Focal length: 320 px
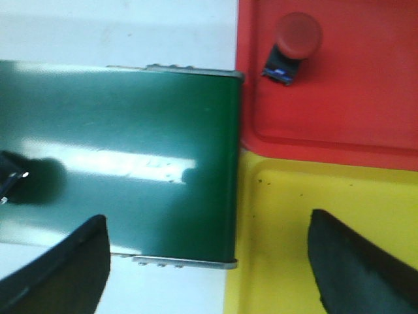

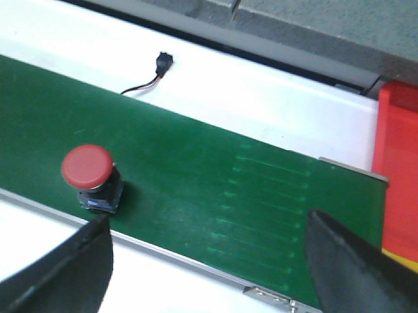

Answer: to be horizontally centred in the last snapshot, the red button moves right.
